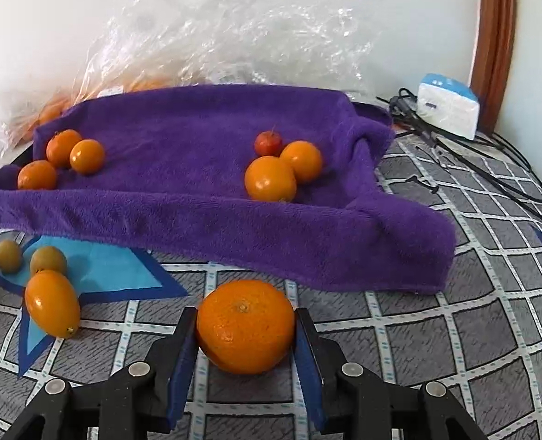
**Question:** How far is the small red fruit at (268, 143) from where the picture was taken? A rough figure will do. Write numbers in words.
**Answer:** Two hundred twenty-one millimetres.

**Question:** the depth at the oval orange fruit at (53, 303)? A rough figure will do. Write numbers in words.
**Answer:** One hundred ten millimetres.

**Question:** Which one is closer up, point (12, 275) or point (394, 59)?
**Answer:** Point (12, 275).

**Question:** What is the distance between the camera and point (427, 152)? A rough figure will do. Write numbers in words.
**Answer:** Two hundred fifty-eight millimetres.

**Question:** What's the 3D distance the purple towel at (194, 215) to point (9, 214)? A rough figure will do. Write numbers in words.
**Answer:** One hundred seventy-five millimetres.

